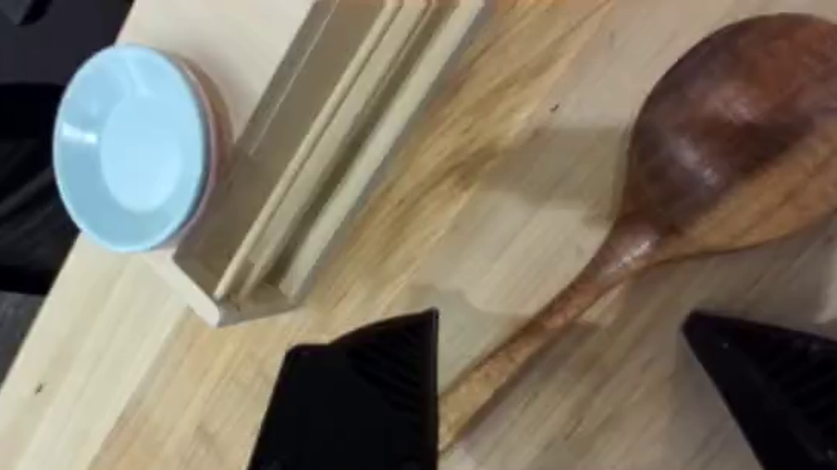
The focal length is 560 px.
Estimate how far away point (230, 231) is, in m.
0.24
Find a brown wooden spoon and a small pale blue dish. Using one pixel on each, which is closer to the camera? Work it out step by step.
Brown wooden spoon: pixel (762, 123), depth: about 18.4 cm
Small pale blue dish: pixel (132, 137), depth: about 22.0 cm
Comparison: 18.4 < 22.0
Answer: brown wooden spoon
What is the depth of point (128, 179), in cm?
22.3
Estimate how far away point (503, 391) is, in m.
0.24
